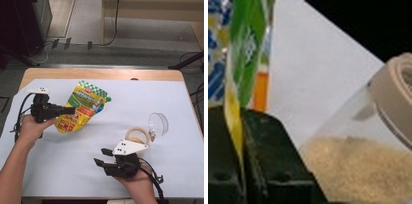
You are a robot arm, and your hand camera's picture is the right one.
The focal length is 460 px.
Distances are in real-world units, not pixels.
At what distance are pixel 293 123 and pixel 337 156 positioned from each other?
6.9cm

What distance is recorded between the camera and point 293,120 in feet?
1.239

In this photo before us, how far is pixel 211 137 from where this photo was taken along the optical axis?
0.099 metres

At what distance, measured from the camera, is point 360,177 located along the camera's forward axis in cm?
31.1

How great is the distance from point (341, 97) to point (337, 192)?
0.155 meters

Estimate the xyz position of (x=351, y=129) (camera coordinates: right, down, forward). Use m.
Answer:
(0.025, 0.018, 0.311)

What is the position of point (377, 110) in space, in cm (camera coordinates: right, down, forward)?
(3.8, 0.6, 29.5)

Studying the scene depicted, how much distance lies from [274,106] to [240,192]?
293mm

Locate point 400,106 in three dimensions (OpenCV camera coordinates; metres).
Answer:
(0.050, 0.003, 0.287)

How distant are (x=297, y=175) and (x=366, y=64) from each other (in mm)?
476

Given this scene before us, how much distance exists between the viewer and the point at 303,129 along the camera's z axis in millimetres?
380

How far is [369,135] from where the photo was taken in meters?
0.300

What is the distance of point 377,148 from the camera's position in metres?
0.299

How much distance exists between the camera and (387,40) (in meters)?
1.102

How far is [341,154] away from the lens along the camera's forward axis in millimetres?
317

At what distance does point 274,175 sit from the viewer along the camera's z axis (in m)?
0.082
